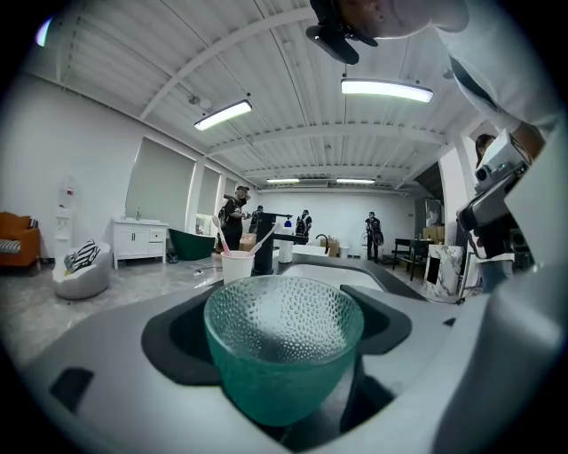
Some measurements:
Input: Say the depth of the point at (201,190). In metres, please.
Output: I'd estimate 3.425 metres.
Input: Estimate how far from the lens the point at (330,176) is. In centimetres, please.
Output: The depth is 441.6 centimetres.
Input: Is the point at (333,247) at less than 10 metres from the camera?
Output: Yes
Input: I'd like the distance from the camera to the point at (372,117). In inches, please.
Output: Looks like 67.1 inches.
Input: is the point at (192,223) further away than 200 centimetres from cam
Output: Yes
